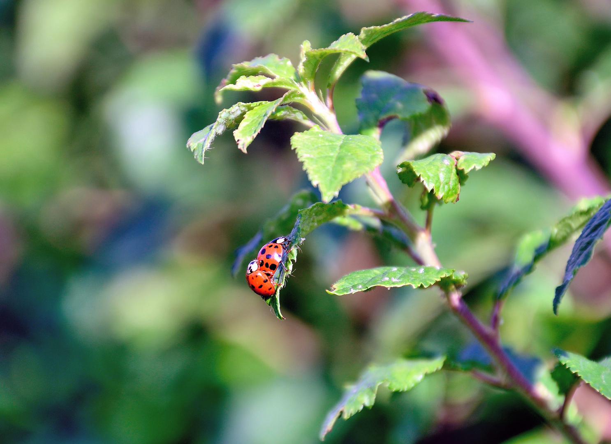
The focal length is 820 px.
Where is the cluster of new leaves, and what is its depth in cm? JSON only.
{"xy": [302, 93], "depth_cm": 11.8}
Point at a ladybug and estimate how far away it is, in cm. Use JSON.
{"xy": [260, 281], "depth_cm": 13.1}
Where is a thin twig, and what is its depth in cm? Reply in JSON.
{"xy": [568, 398], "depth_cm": 12.5}
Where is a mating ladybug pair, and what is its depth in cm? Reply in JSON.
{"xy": [267, 267], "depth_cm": 13.0}
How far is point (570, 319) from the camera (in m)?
0.164
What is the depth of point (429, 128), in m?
0.138
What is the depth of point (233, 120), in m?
0.114
